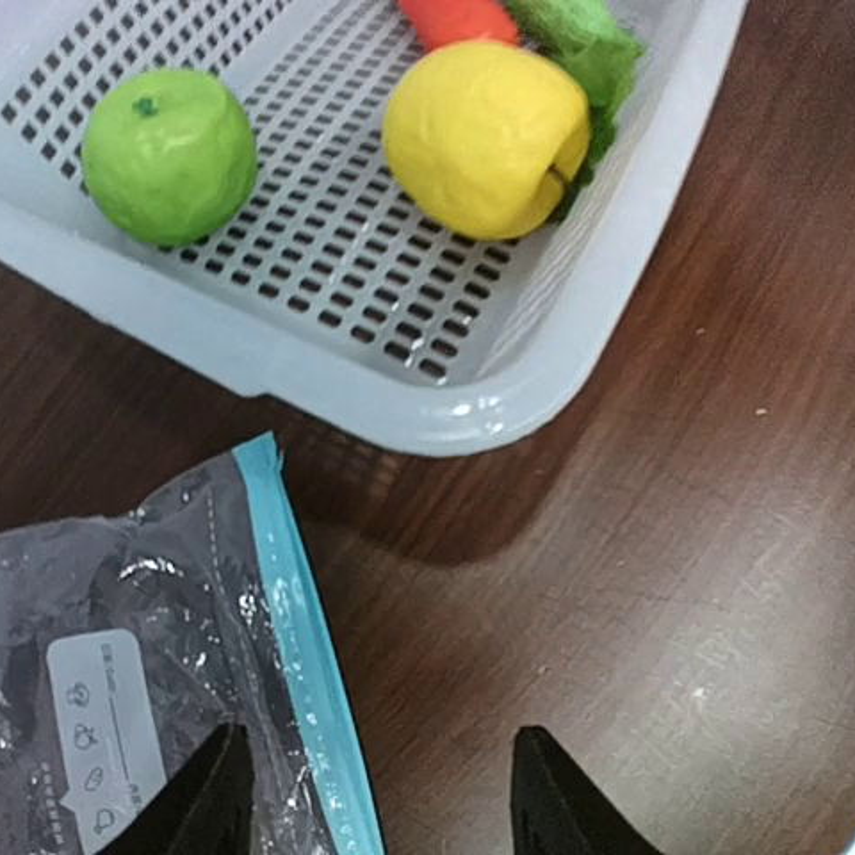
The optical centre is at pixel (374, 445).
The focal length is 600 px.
Question: If the gripper had to move its fingertip point to the green apple, what x, y, z displacement in inches along the camera axes (x right, y down, z forward) would that be?
Answer: -3.1, -6.5, 4.1

Question: In the camera's frame, with x right, y down, z forward, what is the (x, y, z) position of the carrot in inches?
Answer: 1.3, -7.7, 9.0

